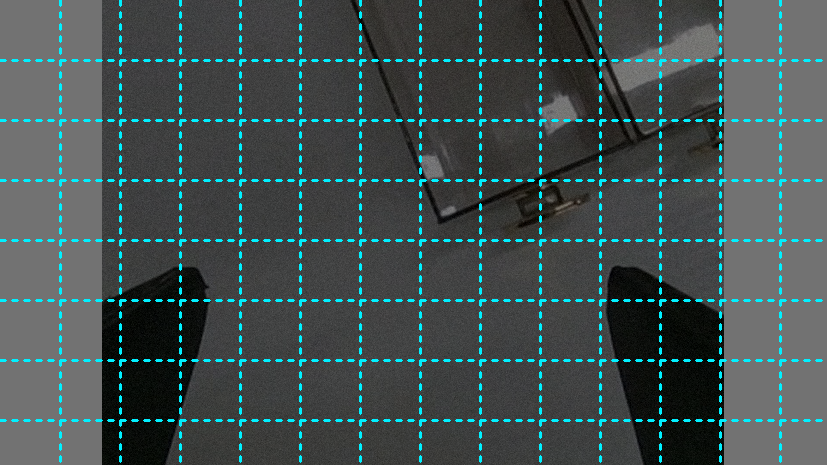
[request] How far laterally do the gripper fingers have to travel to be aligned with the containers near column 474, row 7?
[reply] 0.029 m right.
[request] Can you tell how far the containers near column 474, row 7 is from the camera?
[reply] 0.323 m.
